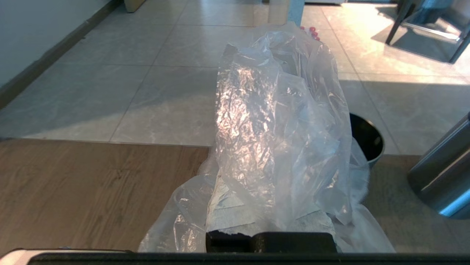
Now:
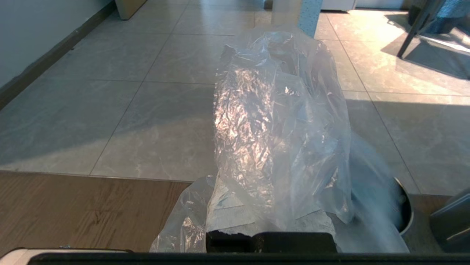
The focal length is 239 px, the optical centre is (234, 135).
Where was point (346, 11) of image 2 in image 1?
[339, 4]
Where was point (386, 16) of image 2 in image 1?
[377, 8]
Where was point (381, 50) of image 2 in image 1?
[371, 38]
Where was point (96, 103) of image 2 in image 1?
[110, 84]
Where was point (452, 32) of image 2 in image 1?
[437, 22]
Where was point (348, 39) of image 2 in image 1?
[340, 28]
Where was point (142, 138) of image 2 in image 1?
[154, 112]
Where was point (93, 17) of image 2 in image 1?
[101, 9]
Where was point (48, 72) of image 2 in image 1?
[63, 58]
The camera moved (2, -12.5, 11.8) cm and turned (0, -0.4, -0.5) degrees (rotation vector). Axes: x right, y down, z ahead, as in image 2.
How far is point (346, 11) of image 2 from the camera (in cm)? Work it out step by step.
Same point in image 1: (339, 4)
Lens distortion: small
Without the rotation = (339, 4) rotated by (0, 0.4, 0.5) degrees = (342, 5)
Shift in y = 5 - 11 = -6 px, too small to triangulate
Depth by eye ≈ 206.8 cm
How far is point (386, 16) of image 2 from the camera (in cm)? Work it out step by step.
Same point in image 1: (377, 8)
Lens distortion: small
Without the rotation = (377, 8) rotated by (0, 0.4, 0.5) degrees = (380, 9)
Shift in y = 9 - 16 = -7 px, too small to triangulate
Depth by eye ≈ 202.2 cm
